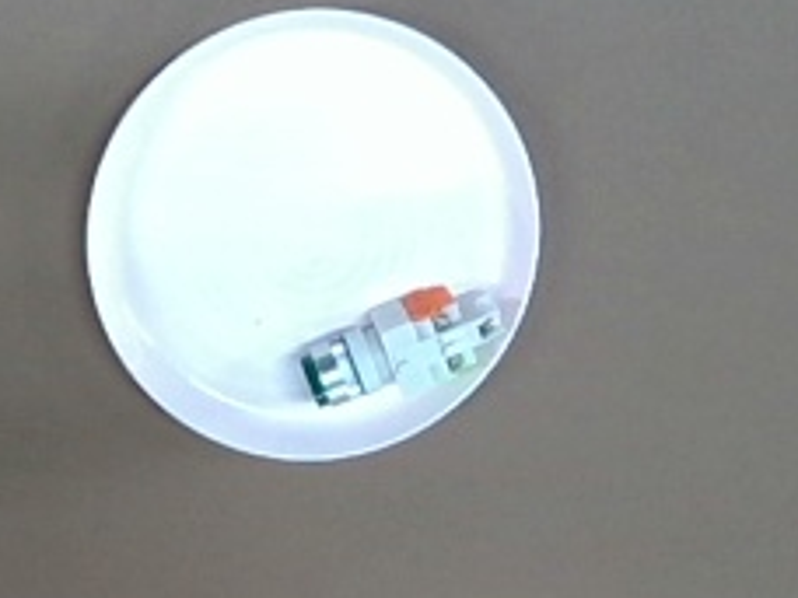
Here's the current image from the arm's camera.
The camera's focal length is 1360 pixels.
Q1. What's the minimum gripper opening that fits around the white plate located at (313, 166)? No need to be exact.
A1. approx. 185 mm

